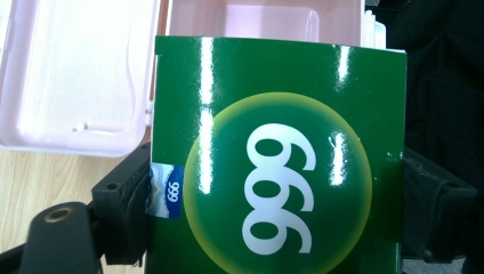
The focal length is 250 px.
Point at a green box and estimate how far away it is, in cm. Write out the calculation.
Location: (277, 139)
Edge pixels: (151, 154), (401, 162)
Span in pixels = √((401 - 151)² + (162 - 154)²) = 250 px
Real span ≈ 7.4 cm
Distance from the camera = focal length · real span / span in pixels = 250 · 7.4 / 250 = 7.4 cm
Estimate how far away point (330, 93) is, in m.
0.073
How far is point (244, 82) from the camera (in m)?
0.073
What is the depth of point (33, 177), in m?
0.289
